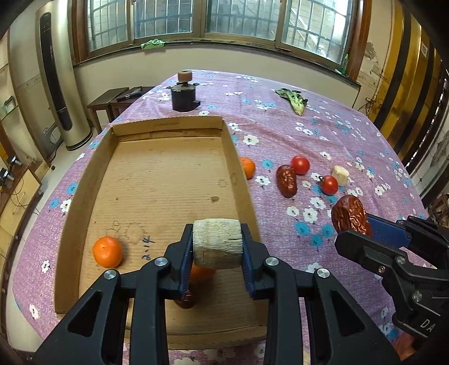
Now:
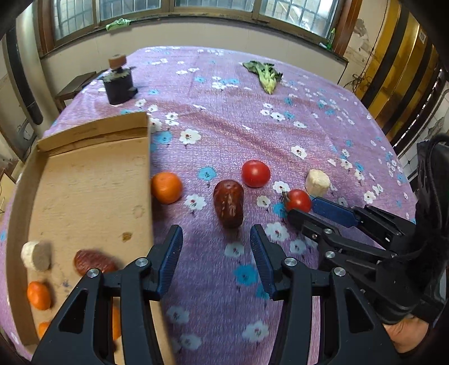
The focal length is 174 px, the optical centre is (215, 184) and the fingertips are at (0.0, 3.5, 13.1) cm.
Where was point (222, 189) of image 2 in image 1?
[284, 170]
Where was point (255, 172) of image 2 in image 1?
[301, 164]
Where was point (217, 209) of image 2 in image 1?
[280, 183]
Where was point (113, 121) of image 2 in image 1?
[194, 120]
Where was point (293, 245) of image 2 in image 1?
[329, 212]
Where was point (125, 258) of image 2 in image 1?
[214, 214]
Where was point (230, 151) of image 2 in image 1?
[280, 151]
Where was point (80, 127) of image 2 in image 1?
[163, 120]
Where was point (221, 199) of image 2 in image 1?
[284, 176]
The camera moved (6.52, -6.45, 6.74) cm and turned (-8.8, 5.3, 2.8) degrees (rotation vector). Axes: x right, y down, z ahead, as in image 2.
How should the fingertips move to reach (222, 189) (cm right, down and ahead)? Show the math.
Same point in image 1: (284, 170)
Lens distortion: small
With the camera's turn undone = (284, 170) rotated by (8.8, -5.3, -2.8) degrees = (266, 140)
Shift in y = 140 - 189 = -49 px
Pixels from centre = 140 - 184 = -44 px
Depth = (focal length * move down - pixels from centre * move ahead) / shift = (174 * (-6.45) - (-44) * 6.74) / (-49) = (-1122.3 - (-296.56)) / (-49) = -825.74 / (-49) = 16.9 cm
Right of the camera = (x - centre x) * depth / focal length = (222 - 215) * 16.9 / 174 = 0.7 cm
Down from the camera = (y - centre y) * depth / focal length = (189 - 184) * 16.9 / 174 = 0.5 cm
Offset = (right, down, depth) - fingertips = (0.7, 0.5, 16.9) - (0.0, 3.5, 13.1) = (0.7, -3.0, 3.8) cm
Between the fingers? no
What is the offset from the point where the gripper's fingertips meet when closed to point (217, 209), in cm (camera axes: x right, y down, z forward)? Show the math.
Same point in image 1: (280, 183)
Lens distortion: small
With the camera's turn undone = (280, 183) rotated by (8.8, -5.3, -2.8) degrees = (262, 154)
Shift in y = 154 - 209 = -55 px
Pixels from centre = 154 - 184 = -30 px
Depth = (focal length * move down - pixels from centre * move ahead) / shift = (174 * (-6.45) - (-30) * 6.74) / (-55) = (-1122.3 - (-202.2)) / (-55) = -920.1 / (-55) = 16.7 cm
Right of the camera = (x - centre x) * depth / focal length = (217 - 215) * 16.7 / 174 = 0.2 cm
Down from the camera = (y - centre y) * depth / focal length = (209 - 184) * 16.7 / 174 = 2.4 cm
Offset = (right, down, depth) - fingertips = (0.2, 2.4, 16.7) - (0.0, 3.5, 13.1) = (0.2, -1.1, 3.6) cm
Between the fingers? no
